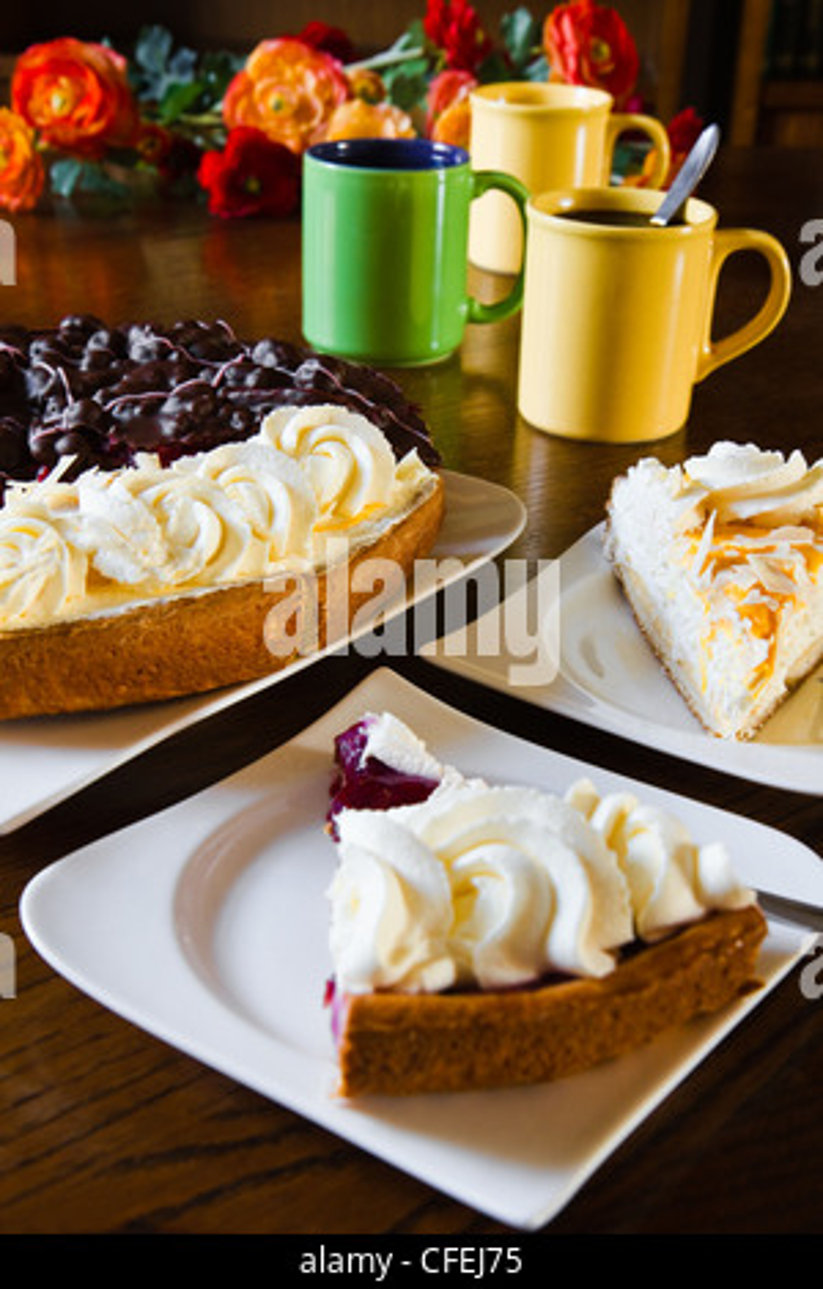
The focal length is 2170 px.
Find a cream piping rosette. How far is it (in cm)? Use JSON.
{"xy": [338, 459], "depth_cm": 72.0}
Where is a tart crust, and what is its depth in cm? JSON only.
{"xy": [547, 1016], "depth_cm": 55.1}
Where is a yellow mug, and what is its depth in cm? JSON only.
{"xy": [626, 311], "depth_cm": 86.7}
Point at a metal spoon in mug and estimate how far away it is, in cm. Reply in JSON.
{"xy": [687, 179], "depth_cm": 88.2}
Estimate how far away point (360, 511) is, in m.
0.72
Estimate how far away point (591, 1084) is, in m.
0.55
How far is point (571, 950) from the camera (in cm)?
55.6
